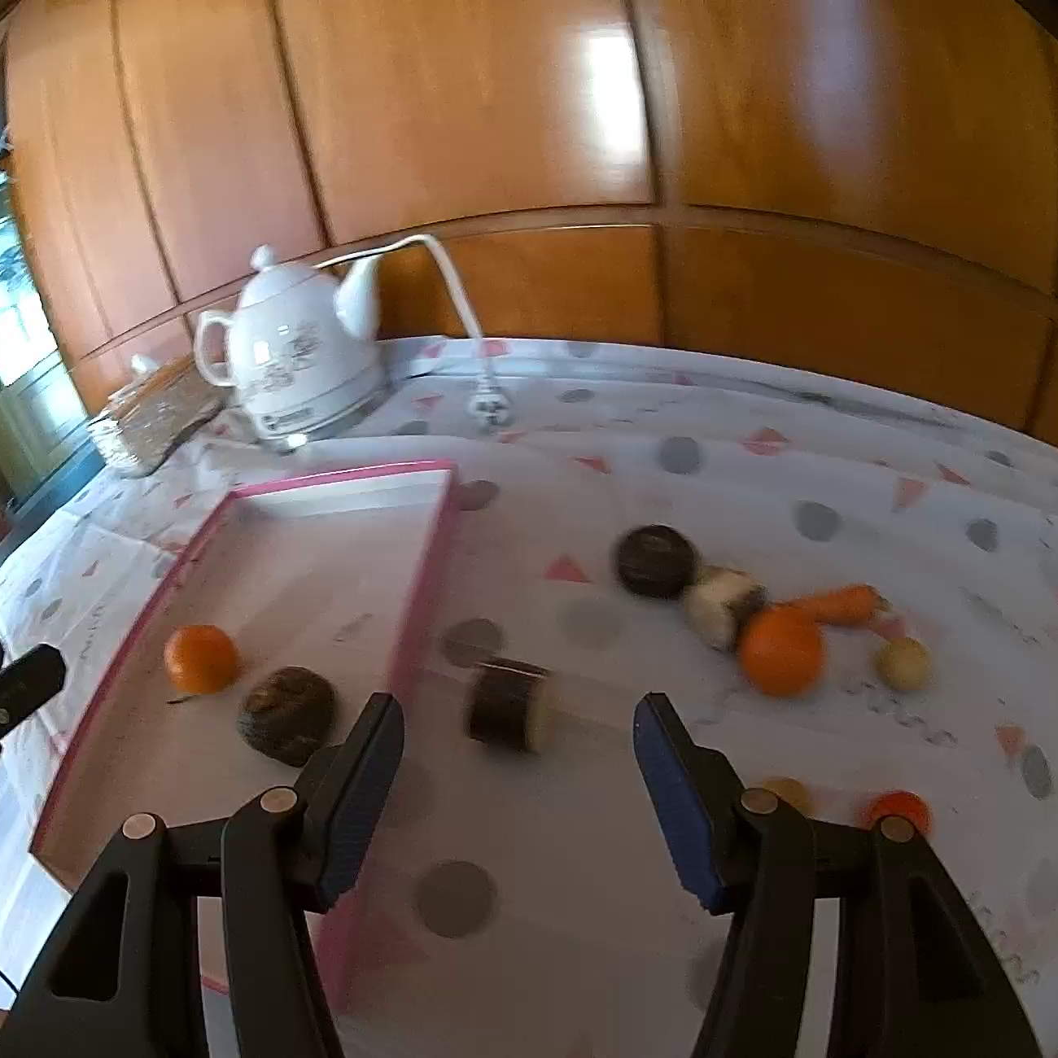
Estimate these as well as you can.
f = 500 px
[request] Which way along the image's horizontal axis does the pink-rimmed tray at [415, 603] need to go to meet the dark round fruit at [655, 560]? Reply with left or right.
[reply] right
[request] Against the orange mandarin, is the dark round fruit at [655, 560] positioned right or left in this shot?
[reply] right
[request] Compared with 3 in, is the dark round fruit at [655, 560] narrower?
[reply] Yes.
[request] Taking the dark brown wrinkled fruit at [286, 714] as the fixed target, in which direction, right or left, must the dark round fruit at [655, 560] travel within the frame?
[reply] left
